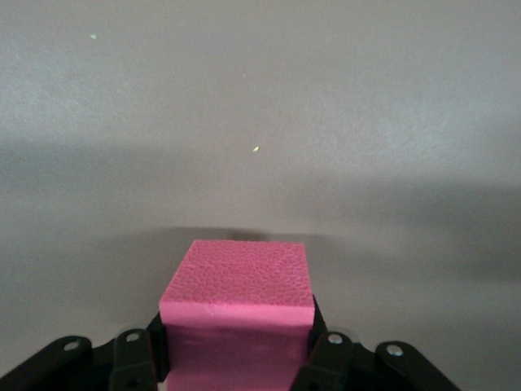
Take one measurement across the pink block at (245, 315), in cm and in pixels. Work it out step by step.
True span: about 5.9 cm
Edges: (160, 315), (313, 315)
Span in the image = 313 - 160 = 153 px
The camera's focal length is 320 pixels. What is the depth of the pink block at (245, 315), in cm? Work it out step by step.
Depth = focal length * true span / span in the image = 320 * 5.9 / 153 = 12.3 cm
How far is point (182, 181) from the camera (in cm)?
20.9
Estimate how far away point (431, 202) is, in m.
0.223
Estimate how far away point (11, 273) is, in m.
0.210
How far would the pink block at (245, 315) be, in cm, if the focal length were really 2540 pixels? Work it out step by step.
Depth = focal length * true span / span in the image = 2540 * 5.9 / 153 = 97.9 cm
